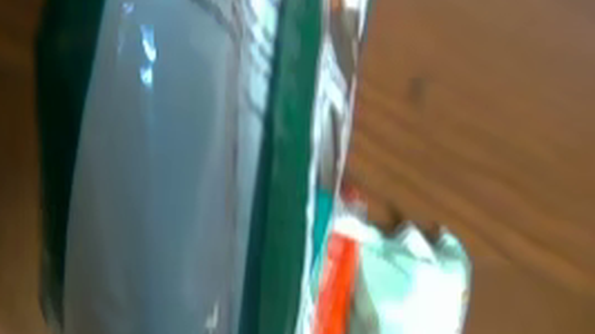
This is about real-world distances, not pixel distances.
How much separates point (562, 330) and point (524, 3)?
219 millimetres

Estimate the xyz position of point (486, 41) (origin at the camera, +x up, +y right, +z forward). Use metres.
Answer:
(0.078, 0.115, 0.487)

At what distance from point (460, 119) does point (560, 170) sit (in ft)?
0.346

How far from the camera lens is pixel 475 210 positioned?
1.540 ft

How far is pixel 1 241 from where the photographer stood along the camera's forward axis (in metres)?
0.279

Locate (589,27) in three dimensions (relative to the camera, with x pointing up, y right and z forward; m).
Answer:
(0.098, 0.201, 0.561)

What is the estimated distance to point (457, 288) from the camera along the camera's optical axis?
0.414 metres

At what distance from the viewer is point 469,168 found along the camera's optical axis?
46.8 cm

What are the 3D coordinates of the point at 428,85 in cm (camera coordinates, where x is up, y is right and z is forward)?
(4.7, 7.4, 44.9)

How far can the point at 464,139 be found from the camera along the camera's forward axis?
0.467 metres

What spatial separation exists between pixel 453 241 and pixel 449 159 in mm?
54

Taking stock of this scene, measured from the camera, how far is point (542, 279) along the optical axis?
20.05 inches

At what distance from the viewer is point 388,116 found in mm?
426

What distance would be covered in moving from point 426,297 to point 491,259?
0.312 feet

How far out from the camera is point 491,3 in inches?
19.37

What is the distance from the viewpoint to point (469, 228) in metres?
0.465
